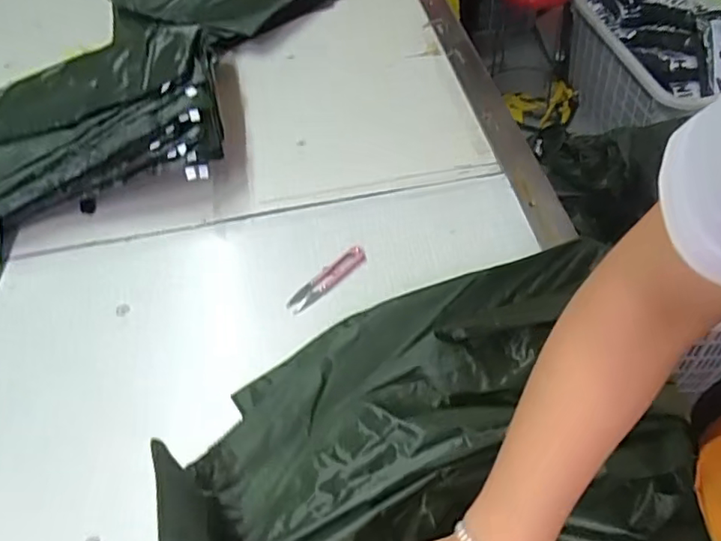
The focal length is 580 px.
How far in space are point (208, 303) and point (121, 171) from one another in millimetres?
205

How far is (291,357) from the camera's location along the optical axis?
585 mm

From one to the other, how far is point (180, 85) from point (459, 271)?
43.2cm

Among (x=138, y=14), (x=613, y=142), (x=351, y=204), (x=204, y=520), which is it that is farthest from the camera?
(x=613, y=142)

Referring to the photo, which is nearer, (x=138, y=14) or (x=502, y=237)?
(x=502, y=237)

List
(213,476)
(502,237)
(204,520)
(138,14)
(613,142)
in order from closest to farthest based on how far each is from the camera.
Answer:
1. (204,520)
2. (213,476)
3. (502,237)
4. (138,14)
5. (613,142)

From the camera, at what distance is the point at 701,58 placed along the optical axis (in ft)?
5.056

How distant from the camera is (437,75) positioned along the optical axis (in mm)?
909

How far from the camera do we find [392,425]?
46.1 cm

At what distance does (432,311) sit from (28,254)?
1.597ft

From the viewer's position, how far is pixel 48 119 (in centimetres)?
78.2

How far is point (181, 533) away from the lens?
1.429ft

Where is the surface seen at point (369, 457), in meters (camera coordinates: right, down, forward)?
(0.009, 0.148, 0.464)

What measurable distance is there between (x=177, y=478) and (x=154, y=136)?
1.359ft

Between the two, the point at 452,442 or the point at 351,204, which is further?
the point at 351,204

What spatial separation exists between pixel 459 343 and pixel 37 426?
1.341 ft

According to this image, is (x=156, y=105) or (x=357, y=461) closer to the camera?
(x=357, y=461)

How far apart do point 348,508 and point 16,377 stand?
37.8 centimetres

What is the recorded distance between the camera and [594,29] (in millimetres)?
1891

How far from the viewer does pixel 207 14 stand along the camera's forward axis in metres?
1.088

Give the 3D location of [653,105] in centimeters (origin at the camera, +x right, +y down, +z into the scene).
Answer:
(84.7, -47.7, 158.3)

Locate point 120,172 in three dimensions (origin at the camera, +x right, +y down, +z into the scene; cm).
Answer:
(-28.0, -11.6, 71.3)

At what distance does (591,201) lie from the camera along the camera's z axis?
3.978 ft
